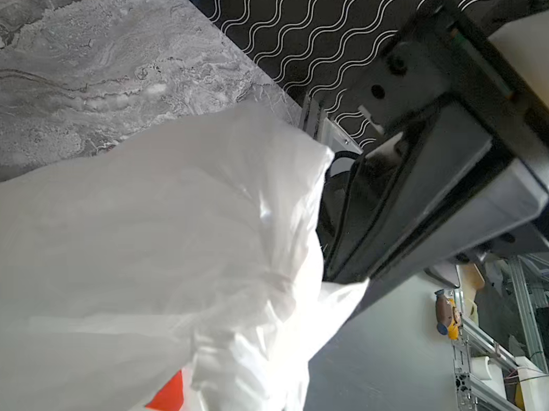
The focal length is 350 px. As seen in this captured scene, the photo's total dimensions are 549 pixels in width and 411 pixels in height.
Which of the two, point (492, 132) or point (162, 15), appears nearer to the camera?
point (492, 132)

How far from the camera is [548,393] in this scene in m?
0.848

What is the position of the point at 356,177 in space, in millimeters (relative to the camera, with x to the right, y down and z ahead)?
(37, -12, 160)

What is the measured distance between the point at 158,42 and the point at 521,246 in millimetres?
503

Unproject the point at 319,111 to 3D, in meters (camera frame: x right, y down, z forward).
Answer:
(0.092, -0.185, 0.738)

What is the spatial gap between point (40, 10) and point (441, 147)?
46.8 centimetres

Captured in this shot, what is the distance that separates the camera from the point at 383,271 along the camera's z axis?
0.121 meters

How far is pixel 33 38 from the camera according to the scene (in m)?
0.377

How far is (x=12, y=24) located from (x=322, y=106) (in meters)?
0.541

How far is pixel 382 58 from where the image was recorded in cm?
13.3

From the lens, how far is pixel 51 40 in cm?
39.0

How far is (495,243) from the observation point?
15.2 cm

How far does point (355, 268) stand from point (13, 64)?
1.346 ft

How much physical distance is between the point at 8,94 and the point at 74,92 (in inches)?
2.56

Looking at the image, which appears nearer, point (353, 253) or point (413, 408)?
point (353, 253)

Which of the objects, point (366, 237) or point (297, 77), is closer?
point (366, 237)

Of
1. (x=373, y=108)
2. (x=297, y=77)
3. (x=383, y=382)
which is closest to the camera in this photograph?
(x=373, y=108)

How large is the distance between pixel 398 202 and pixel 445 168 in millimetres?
19

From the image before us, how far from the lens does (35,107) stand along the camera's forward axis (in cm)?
35.3

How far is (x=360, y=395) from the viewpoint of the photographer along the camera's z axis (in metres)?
0.525

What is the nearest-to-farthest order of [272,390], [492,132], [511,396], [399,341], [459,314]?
[272,390] → [492,132] → [399,341] → [459,314] → [511,396]

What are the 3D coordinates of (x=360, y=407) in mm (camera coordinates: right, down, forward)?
(125, 278, 517)

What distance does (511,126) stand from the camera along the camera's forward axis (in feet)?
0.397
